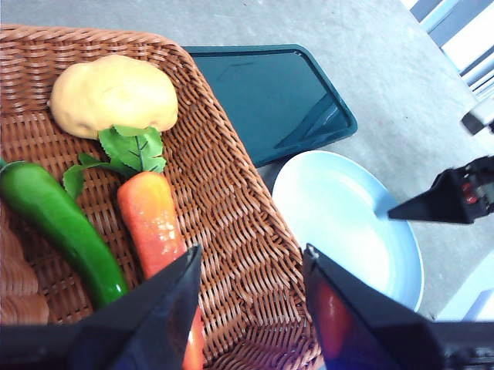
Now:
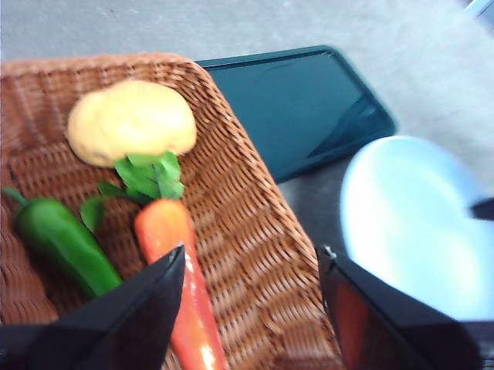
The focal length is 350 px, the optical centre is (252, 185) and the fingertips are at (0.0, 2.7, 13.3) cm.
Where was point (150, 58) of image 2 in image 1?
[135, 36]
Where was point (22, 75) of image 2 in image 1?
[5, 38]
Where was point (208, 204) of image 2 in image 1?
[185, 182]
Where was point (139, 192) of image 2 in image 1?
[122, 163]
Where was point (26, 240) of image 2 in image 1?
[8, 202]
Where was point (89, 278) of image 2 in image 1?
[75, 242]
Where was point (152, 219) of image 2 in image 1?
[137, 188]
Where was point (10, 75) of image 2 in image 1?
out of view
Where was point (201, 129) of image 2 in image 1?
[181, 110]
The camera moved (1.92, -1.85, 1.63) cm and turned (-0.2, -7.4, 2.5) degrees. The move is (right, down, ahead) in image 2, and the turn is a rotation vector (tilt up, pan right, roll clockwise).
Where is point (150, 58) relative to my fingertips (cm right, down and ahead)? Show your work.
In image 1: (135, 36)
Lens distortion: small
Without the rotation = (135, 36) rotated by (0.2, 7.4, -2.5) degrees = (177, 44)
Disparity in x = 177 - 150 = 27 px
Pixels from centre = 177 - 252 = -75 px
Depth = (focal length * move right - pixels from centre * move ahead) / disparity = (350 * 1.92 - (-75) * 1.63) / 27 = (672 - (-122.25)) / 27 = 794.25 / 27 = 29.4 cm
Right of the camera = (x - centre x) * depth / focal length = (150 - 252) * 29.4 / 350 = -8.6 cm
Down from the camera = (y - centre y) * depth / focal length = (58 - 185) * 29.4 / 350 = -10.7 cm
From the fingertips = (right, down, depth) - fingertips = (-8.6, -10.7, 29.4) - (0.0, 2.7, 13.3) = (-8.6, -13.4, 16.1) cm
Would closing now pinch that exact spot? no
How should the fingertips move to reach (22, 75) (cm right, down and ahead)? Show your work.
In image 1: (5, 38)
Lens distortion: small
Without the rotation = (5, 38) rotated by (0.2, 7.4, -2.5) degrees = (62, 57)
Disparity in x = 62 - 22 = 40 px
Pixels from centre = 62 - 252 = -190 px
Depth = (focal length * move right - pixels from centre * move ahead) / disparity = (350 * 1.92 - (-190) * 1.63) / 40 = (672 - (-309.7)) / 40 = 981.7 / 40 = 24.5 cm
Right of the camera = (x - centre x) * depth / focal length = (22 - 252) * 24.5 / 350 = -16.1 cm
Down from the camera = (y - centre y) * depth / focal length = (75 - 185) * 24.5 / 350 = -7.7 cm
From the fingertips = (right, down, depth) - fingertips = (-16.1, -7.7, 24.5) - (0.0, 2.7, 13.3) = (-16.1, -10.4, 11.2) cm
Would closing now pinch that exact spot? no
